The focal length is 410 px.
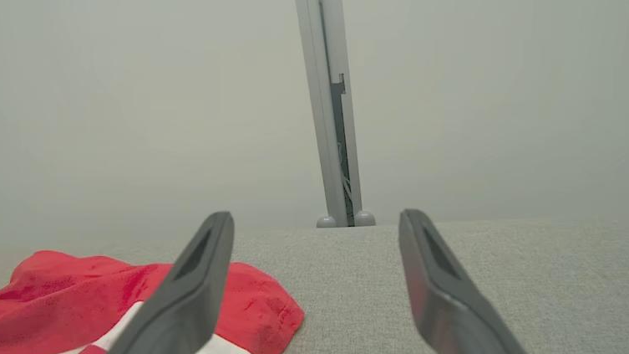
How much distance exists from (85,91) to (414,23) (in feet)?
1.962

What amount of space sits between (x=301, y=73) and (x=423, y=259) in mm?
626

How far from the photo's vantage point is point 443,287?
0.082m

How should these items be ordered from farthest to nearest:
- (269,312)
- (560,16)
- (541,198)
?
(541,198) > (560,16) > (269,312)

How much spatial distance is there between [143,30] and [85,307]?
21.75 inches

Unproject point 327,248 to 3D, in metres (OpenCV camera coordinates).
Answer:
(0.012, 0.075, 0.441)

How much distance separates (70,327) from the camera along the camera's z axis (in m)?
0.273

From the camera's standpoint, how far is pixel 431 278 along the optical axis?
0.085 meters

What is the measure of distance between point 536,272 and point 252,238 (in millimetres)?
292

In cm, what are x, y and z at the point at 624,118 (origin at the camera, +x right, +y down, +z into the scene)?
(49.1, -9.3, 64.9)

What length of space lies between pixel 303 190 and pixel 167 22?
37.7cm

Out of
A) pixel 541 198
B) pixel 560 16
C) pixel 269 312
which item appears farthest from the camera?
pixel 541 198

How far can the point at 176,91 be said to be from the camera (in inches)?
28.47

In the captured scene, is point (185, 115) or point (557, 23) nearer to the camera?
point (557, 23)

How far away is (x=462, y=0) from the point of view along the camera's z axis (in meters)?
0.609

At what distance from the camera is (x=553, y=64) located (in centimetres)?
63.0

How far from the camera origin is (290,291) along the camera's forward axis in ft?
1.199

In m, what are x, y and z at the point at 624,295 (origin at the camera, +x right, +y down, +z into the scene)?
(0.234, 0.090, 0.316)

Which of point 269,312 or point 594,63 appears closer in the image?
point 269,312

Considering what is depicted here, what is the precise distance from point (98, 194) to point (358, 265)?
0.656 metres

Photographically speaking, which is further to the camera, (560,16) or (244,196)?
(244,196)

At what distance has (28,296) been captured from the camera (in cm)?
30.8

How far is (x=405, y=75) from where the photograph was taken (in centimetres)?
67.0
